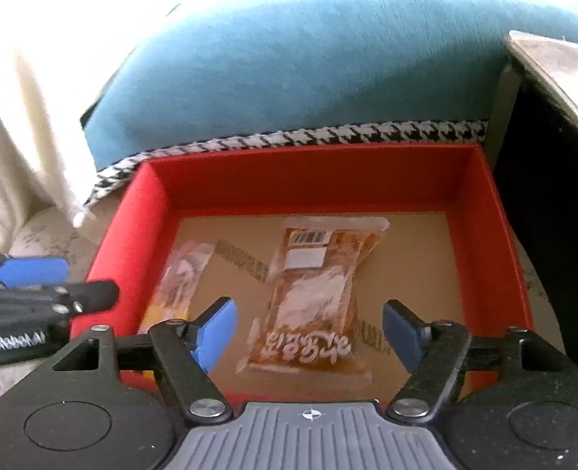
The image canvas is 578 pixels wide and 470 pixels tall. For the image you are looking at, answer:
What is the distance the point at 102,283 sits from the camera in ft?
0.571

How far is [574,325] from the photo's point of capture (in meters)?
0.173

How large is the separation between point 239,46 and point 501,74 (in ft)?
0.669

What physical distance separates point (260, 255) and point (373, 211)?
10.4cm

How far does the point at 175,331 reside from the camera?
0.092 m

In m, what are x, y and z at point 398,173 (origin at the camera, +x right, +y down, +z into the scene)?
(0.087, -0.049, 0.261)

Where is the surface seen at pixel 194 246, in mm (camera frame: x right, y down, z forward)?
(-84, 10, 301)

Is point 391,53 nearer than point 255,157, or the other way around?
point 391,53

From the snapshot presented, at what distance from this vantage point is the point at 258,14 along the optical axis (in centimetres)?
22.4

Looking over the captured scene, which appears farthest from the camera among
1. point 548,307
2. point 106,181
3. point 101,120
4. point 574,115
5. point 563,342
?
point 106,181

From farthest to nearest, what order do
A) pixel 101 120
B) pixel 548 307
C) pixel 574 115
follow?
1. pixel 101 120
2. pixel 548 307
3. pixel 574 115

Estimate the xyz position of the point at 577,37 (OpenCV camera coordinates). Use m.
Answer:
(0.255, -0.177, 0.186)

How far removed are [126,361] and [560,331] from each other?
27.2cm

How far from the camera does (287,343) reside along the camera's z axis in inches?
9.01

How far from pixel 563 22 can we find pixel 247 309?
0.381 m

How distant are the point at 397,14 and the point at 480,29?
0.068 meters

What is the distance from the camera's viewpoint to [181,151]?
0.911 feet

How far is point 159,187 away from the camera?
0.303m

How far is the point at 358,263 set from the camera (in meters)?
0.243

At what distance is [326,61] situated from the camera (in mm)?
222

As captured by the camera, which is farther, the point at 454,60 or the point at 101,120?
the point at 101,120

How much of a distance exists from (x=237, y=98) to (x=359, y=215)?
0.140 metres
